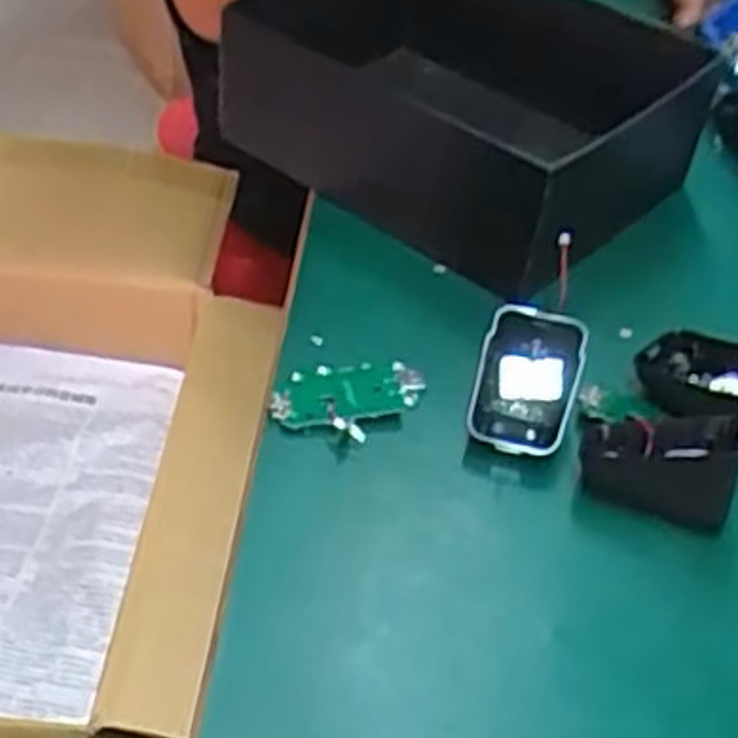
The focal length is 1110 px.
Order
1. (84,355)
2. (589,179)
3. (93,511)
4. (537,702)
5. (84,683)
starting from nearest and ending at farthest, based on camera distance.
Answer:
(537,702) → (589,179) → (84,683) → (93,511) → (84,355)

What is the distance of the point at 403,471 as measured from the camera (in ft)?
1.66

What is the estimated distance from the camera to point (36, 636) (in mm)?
663

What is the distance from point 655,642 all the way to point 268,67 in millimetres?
368

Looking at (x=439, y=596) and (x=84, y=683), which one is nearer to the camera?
(x=439, y=596)

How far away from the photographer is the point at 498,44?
2.316ft

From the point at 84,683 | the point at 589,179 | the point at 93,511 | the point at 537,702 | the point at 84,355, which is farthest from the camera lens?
the point at 84,355

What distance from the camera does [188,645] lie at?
22.58 inches

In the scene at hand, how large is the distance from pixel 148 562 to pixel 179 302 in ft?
0.69

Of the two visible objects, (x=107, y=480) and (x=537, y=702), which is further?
(x=107, y=480)

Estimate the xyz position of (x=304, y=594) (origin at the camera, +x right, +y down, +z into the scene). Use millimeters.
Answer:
(-27, 93, 451)

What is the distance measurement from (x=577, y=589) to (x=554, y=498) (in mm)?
52

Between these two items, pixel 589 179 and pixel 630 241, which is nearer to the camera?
pixel 589 179

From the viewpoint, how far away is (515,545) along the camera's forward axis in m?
0.47

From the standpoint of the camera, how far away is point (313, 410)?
1.700ft

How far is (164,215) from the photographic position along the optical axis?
926 millimetres

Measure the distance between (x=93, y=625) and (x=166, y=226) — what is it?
1.259ft

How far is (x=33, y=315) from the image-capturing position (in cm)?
80.6

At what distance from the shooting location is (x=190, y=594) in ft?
1.96

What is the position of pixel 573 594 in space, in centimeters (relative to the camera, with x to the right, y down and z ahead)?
(8.4, 9.3, 45.6)

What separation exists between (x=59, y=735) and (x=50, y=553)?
0.629 feet

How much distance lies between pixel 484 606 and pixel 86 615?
1.062ft

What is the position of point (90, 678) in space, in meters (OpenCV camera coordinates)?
(-0.167, 0.185, 0.645)
